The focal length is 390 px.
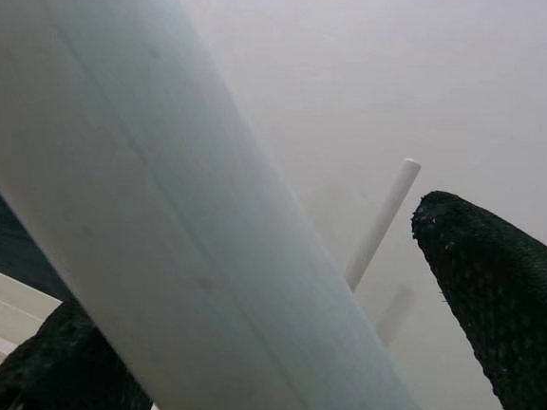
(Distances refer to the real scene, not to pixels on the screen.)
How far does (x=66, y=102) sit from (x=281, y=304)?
1.95 inches

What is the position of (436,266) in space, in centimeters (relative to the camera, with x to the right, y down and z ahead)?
(3.8, 1.4, 8.9)

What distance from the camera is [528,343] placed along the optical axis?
0.063 m

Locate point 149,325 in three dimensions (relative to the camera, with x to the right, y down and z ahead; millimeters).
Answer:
(-22, 21, 70)

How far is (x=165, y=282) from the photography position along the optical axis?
68 millimetres

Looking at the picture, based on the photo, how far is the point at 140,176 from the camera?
0.065 meters

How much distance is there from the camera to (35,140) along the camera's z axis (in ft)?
0.210

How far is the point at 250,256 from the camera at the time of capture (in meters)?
0.071

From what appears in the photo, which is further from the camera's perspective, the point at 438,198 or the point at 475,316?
the point at 438,198

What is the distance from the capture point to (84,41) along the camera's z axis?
6.3 cm

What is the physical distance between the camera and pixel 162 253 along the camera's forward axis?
0.068 metres

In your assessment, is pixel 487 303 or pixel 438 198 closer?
pixel 487 303

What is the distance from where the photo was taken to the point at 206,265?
2.71 inches

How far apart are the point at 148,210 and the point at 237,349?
1.14 inches

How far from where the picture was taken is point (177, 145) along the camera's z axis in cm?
6.8

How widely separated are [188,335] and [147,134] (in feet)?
0.117

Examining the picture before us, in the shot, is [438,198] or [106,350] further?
[438,198]

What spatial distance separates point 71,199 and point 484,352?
0.081 m

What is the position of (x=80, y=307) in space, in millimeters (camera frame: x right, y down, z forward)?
(-36, 19, 74)

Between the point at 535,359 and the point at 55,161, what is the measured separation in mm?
84
